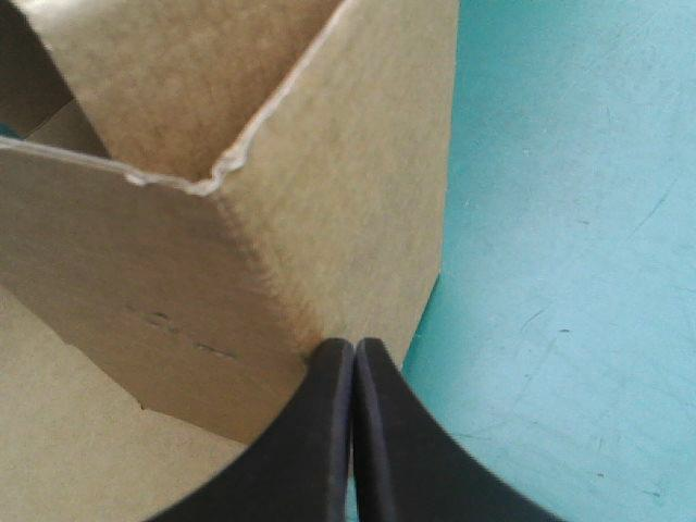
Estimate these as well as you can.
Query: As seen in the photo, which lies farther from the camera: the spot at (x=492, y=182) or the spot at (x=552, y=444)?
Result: spot at (x=492, y=182)
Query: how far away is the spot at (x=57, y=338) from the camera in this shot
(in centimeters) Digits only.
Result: 29.2
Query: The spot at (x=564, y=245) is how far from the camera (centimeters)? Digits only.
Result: 25.9
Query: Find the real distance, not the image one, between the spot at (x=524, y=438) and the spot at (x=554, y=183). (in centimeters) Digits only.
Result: 12.5
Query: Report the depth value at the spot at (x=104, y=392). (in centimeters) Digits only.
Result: 27.2
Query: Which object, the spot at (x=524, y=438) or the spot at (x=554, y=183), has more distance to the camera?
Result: spot at (x=554, y=183)
